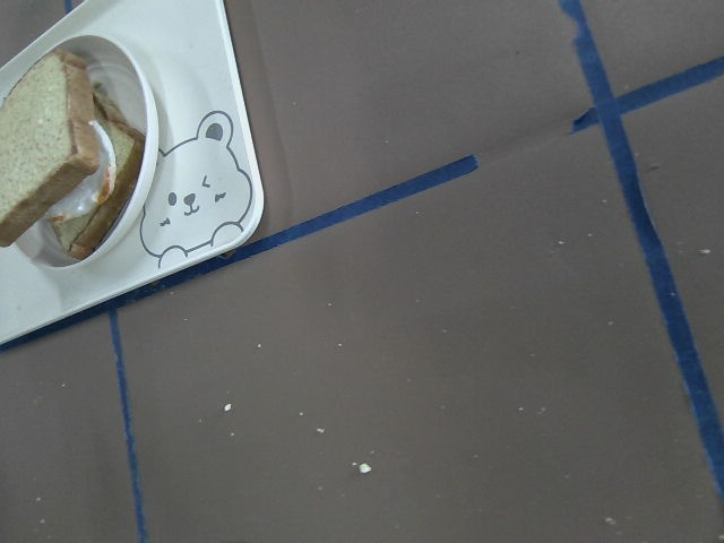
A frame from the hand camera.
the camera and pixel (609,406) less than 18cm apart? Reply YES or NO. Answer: NO
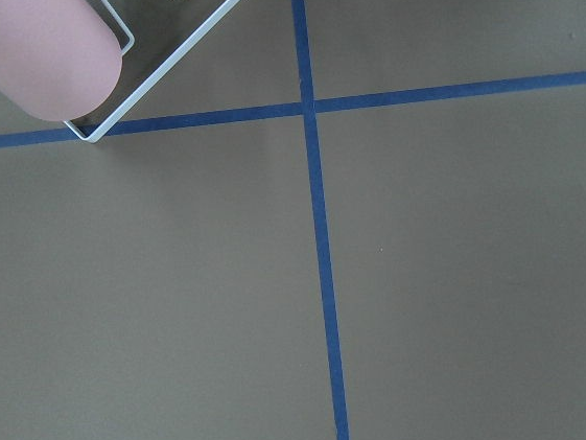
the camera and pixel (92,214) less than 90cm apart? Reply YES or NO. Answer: YES
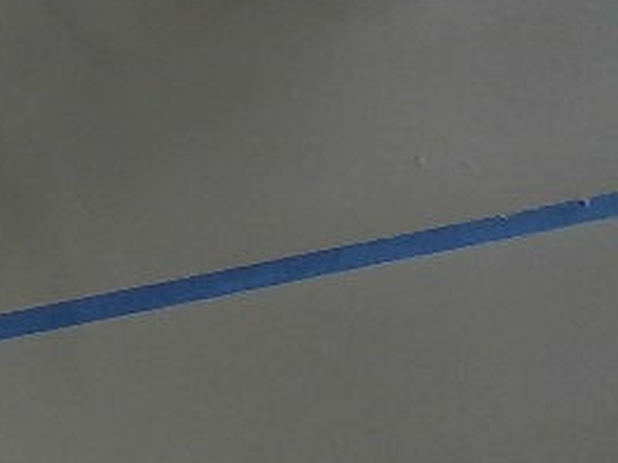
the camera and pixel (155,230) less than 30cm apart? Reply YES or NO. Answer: NO
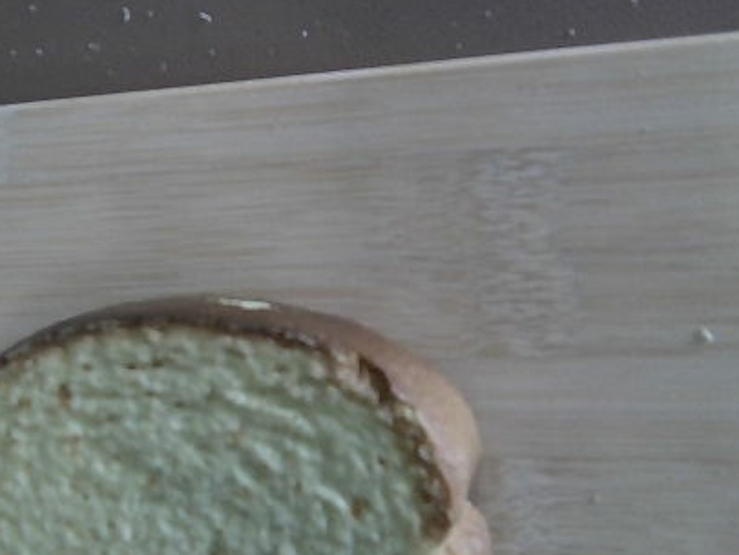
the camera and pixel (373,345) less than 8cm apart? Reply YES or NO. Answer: NO
